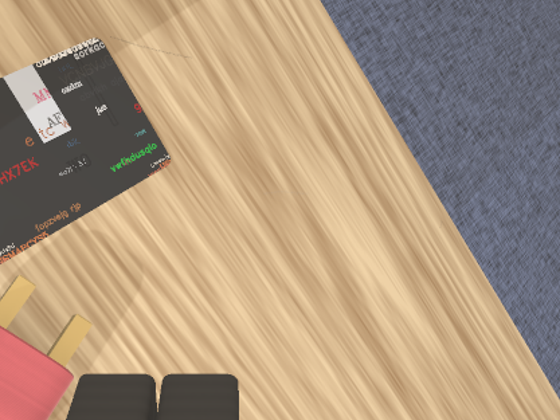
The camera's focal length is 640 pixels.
**Question:** What's the range from the camera to the card seen at 24,154? Use millimeters.
**Answer:** 214 millimetres

**Question:** Range to pixel 510,77? Use millimeters.
**Answer:** 1851 millimetres

**Question:** Based on this photo, what's the distance between pixel 457,223 and pixel 510,77? Use millimeters.
**Answer:** 497 millimetres

